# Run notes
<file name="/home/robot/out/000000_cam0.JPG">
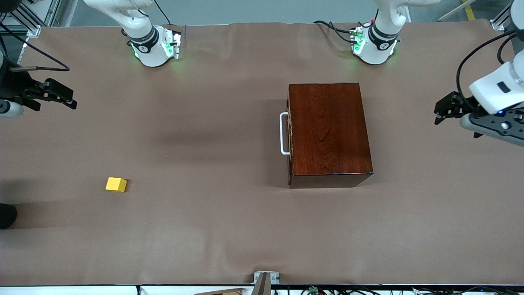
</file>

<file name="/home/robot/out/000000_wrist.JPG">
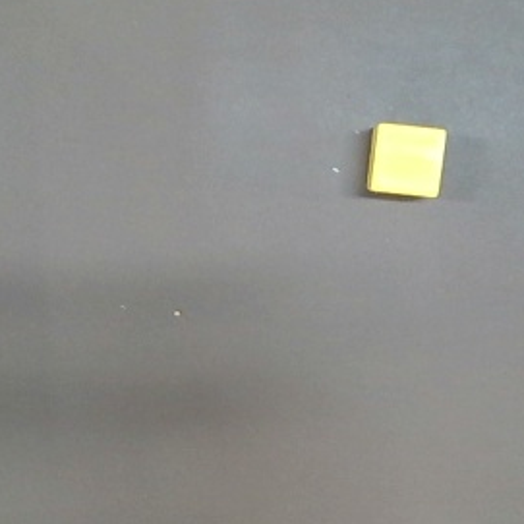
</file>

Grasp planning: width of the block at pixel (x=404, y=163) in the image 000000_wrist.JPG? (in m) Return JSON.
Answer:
{"answer_m": 0.055}
